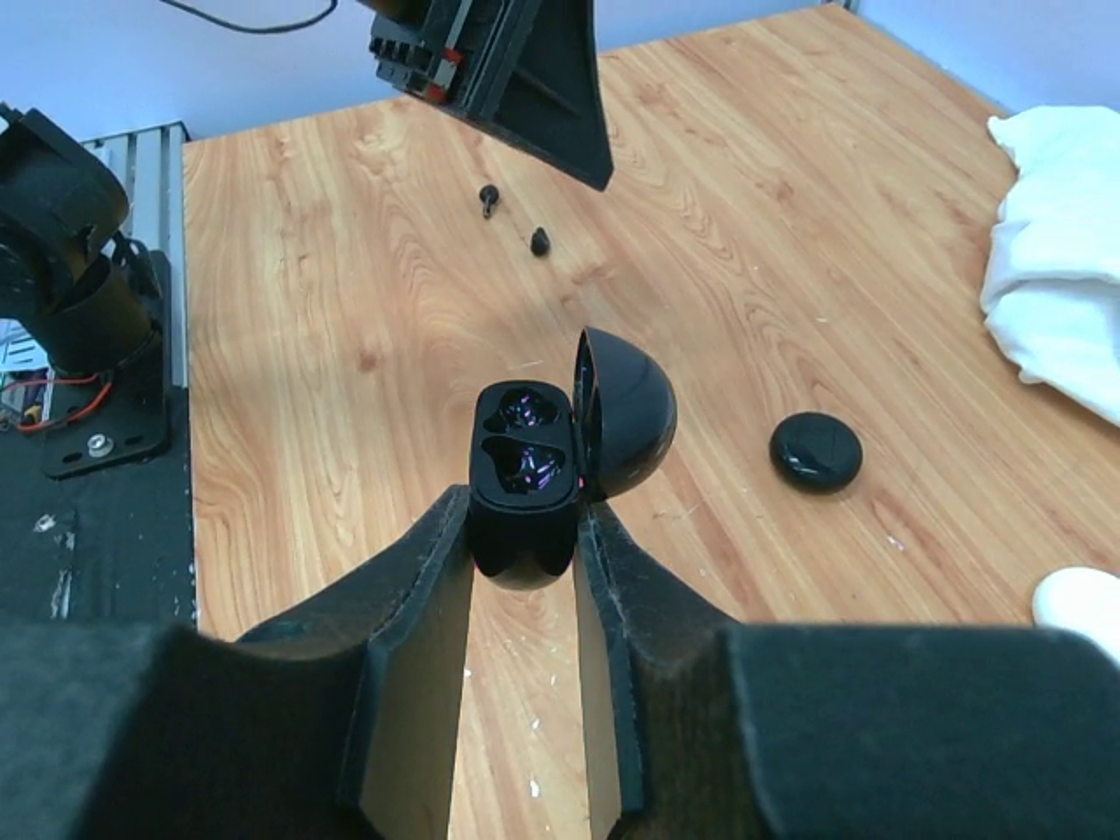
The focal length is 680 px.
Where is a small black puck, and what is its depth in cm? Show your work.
Location: (814, 447)
Edges: (770, 452), (861, 452)
Apparent size = 861 - 770 = 91 px
Real size ≈ 4.8 cm
Depth = focal length × real size / apparent size = 680 × 4.8 / 91 = 35.9 cm
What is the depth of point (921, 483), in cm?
37.4
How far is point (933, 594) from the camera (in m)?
0.335
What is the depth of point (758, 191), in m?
0.545
